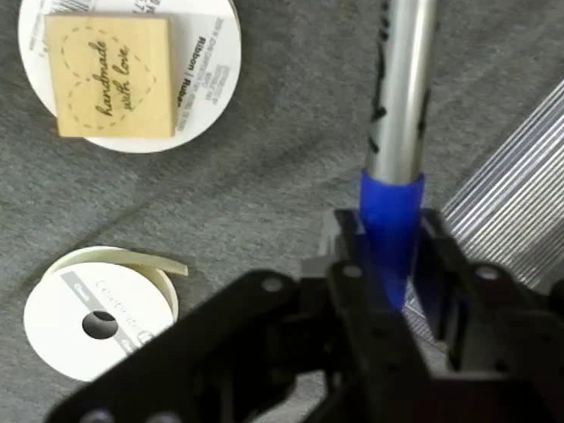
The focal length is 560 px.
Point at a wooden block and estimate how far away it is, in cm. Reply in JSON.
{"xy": [112, 75], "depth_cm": 23.5}
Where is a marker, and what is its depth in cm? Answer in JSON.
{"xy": [410, 49], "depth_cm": 13.6}
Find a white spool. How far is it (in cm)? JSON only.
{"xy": [207, 57], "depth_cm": 25.9}
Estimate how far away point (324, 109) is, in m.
0.293
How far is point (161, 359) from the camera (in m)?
0.095
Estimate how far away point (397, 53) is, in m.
0.137
